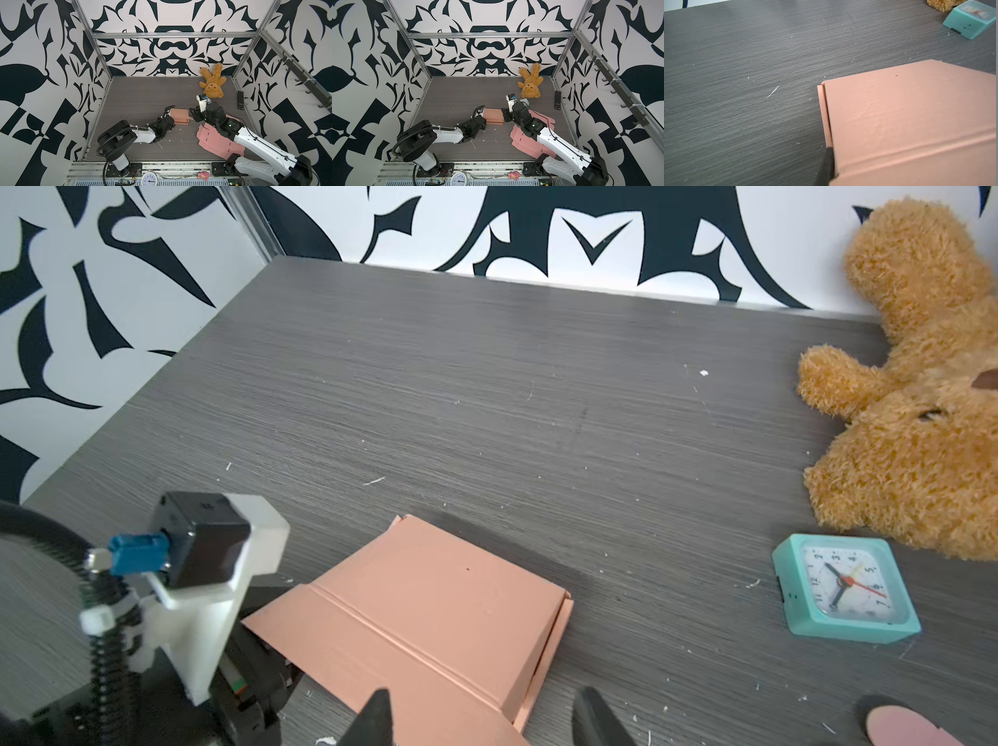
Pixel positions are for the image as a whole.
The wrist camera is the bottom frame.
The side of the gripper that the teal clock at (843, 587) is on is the right.
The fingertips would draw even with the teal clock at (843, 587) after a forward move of 135 millimetres.
